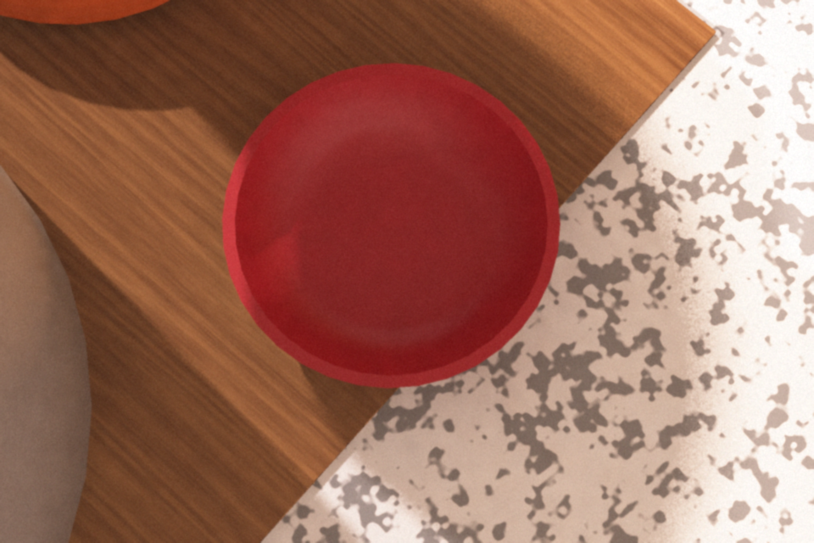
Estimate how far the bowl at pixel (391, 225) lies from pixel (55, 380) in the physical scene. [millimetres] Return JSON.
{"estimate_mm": 94}

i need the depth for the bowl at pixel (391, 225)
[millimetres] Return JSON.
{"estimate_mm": 377}

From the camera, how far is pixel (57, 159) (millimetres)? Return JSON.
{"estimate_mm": 386}

